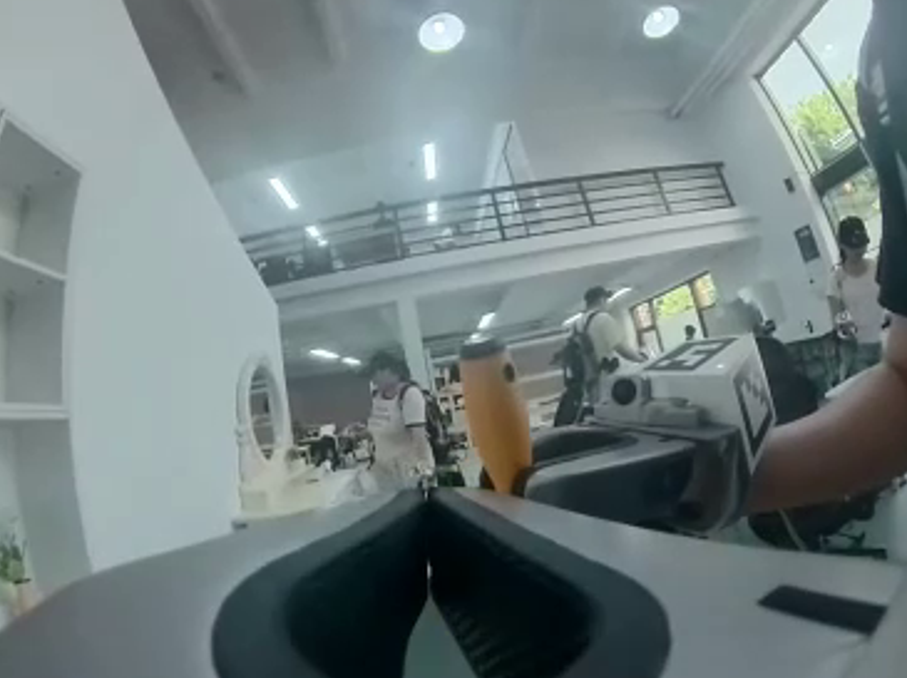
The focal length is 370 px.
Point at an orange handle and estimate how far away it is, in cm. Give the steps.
Pixel: (490, 415)
Edge pixels: (469, 420), (528, 410)
Size in the image = √((528 - 469)² + (420 - 410)²) = 60 px
True size ≈ 2.7 cm
Depth = focal length × true size / size in the image = 370 × 2.7 / 60 = 16.7 cm
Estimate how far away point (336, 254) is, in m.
5.313
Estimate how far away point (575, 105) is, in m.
5.050
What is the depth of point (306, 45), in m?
4.218
